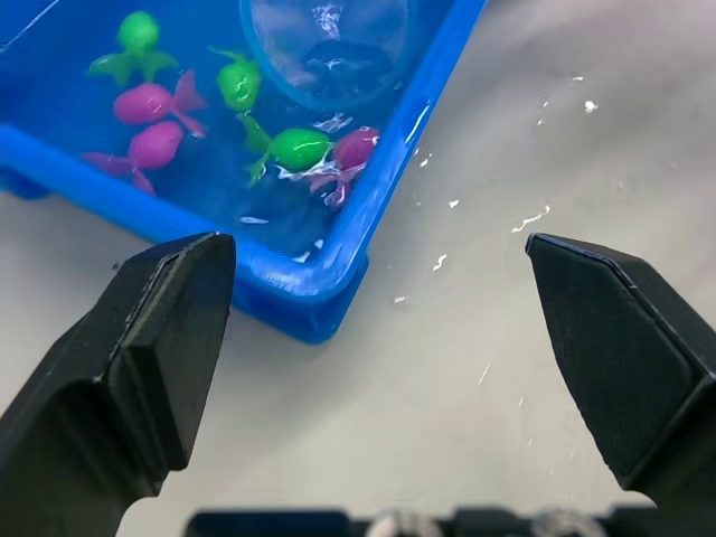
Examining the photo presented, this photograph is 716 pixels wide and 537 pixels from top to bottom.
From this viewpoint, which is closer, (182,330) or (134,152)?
(182,330)

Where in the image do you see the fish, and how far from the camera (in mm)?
[298,148], 185 mm

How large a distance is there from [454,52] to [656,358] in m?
0.141

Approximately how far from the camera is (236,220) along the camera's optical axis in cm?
18.8

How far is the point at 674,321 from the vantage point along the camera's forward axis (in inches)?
2.45

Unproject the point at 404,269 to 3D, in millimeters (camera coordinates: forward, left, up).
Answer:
(201, -21, 0)

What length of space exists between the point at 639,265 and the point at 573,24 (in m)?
0.257

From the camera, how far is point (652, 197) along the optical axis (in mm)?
223

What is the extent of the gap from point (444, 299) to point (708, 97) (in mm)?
202

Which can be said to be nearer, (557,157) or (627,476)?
(627,476)

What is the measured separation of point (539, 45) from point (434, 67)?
0.459 ft

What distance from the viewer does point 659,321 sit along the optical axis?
0.204ft

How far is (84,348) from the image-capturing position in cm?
5.7

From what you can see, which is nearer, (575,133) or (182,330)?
(182,330)

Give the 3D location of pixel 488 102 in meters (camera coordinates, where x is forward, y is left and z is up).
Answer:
(0.240, -0.072, 0.091)

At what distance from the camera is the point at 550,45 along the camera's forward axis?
0.851ft

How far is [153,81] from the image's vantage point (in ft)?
0.650

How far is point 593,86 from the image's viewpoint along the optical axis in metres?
0.249
